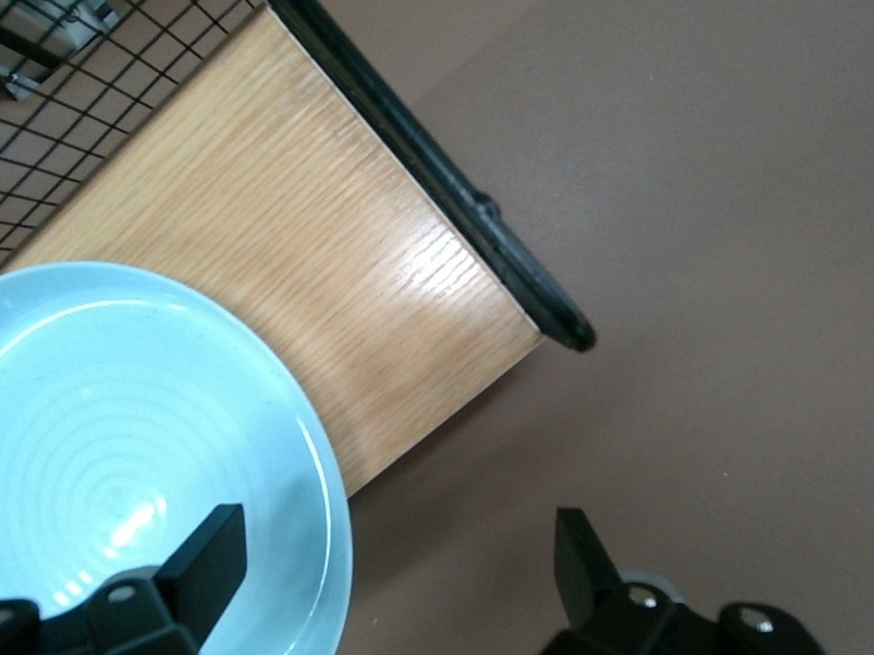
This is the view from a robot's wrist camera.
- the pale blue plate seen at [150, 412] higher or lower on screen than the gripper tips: higher
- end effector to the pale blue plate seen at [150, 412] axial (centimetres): 3
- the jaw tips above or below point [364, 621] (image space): above
